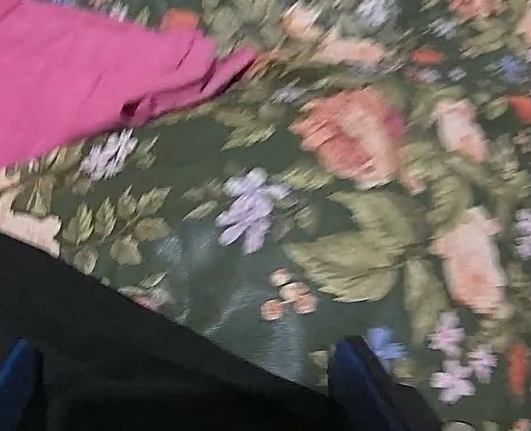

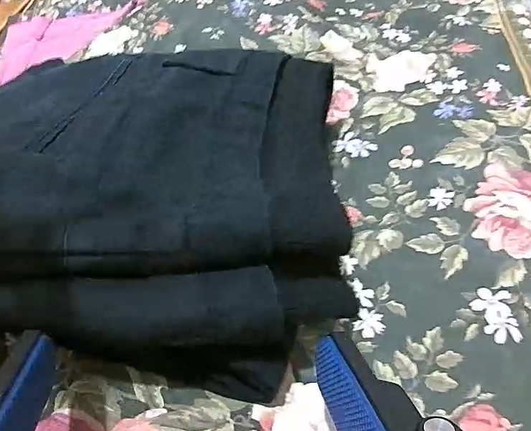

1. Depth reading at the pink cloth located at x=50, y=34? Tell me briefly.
Somewhere near 52.0 cm.
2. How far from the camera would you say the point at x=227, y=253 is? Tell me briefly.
Roughly 13.4 cm from the viewpoint.
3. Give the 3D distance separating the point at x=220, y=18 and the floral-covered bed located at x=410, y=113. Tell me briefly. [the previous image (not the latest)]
Close to 20.4 cm.
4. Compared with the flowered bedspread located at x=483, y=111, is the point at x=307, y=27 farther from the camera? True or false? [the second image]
true
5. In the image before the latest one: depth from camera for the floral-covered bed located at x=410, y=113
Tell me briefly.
Looks like 19.6 cm.
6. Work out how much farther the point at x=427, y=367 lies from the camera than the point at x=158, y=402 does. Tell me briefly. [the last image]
2.2 cm behind.
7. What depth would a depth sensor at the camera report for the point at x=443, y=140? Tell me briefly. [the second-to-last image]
I'd estimate 19.6 cm.
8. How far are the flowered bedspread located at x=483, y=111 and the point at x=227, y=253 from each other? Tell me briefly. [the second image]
My estimate is 20.4 cm.
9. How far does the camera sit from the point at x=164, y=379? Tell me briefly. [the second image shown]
About 13.5 cm from the camera.
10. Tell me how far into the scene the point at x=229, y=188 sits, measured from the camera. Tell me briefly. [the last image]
About 15.1 cm.
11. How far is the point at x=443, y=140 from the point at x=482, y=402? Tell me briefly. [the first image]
My estimate is 11.6 cm.
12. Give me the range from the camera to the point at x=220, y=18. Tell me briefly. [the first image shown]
That's 33.4 cm.
